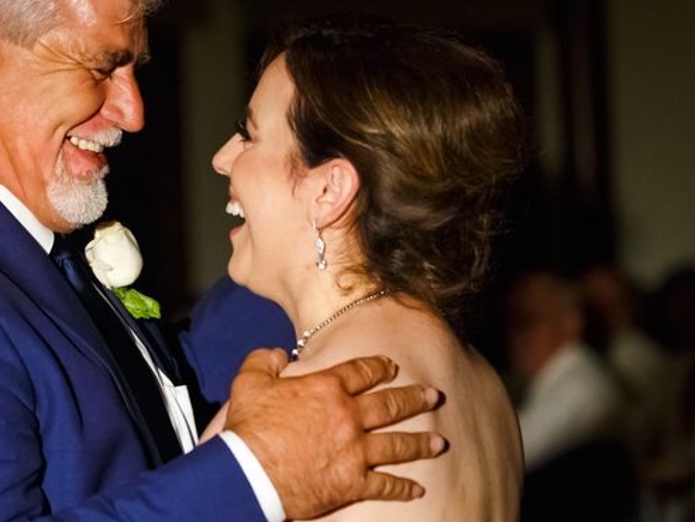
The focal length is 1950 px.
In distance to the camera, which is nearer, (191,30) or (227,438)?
(227,438)

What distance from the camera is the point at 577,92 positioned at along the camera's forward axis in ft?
29.9

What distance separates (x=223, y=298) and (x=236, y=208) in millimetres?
375

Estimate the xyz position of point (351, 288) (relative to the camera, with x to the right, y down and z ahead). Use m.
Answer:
(0.00, 0.03, 1.90)

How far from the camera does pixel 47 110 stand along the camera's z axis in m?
1.76

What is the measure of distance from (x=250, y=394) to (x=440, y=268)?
38cm

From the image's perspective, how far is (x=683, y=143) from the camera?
9712 mm

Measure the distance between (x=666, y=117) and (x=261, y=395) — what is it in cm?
829

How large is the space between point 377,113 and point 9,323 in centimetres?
43

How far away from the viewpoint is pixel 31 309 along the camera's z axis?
164cm

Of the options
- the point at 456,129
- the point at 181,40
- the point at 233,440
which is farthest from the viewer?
the point at 181,40

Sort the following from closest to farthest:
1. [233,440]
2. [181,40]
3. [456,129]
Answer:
1. [233,440]
2. [456,129]
3. [181,40]

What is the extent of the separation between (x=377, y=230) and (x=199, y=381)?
0.44m

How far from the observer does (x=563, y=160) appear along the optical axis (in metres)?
9.05

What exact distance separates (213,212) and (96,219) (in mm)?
6450

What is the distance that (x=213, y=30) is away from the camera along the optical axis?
27.3 ft

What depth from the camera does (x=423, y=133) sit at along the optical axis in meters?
1.81

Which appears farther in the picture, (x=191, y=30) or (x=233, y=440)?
(x=191, y=30)

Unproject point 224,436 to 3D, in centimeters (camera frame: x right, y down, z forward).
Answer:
(-9, 14, 151)

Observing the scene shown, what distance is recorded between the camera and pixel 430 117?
1811 millimetres

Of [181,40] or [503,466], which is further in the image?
[181,40]

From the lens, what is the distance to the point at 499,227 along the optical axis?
190 centimetres

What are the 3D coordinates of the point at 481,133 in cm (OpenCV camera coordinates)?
(12, -12, 182)
